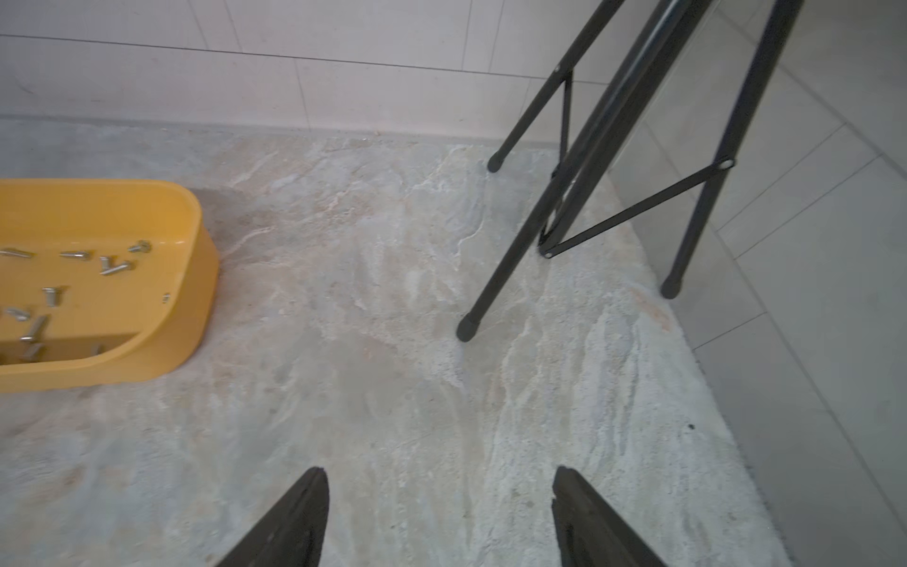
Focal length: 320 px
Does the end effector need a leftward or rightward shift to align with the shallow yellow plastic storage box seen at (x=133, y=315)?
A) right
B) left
B

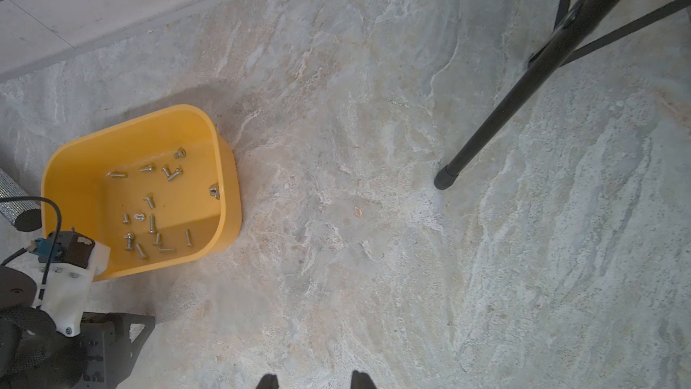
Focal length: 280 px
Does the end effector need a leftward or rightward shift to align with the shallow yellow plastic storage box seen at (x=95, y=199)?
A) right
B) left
B

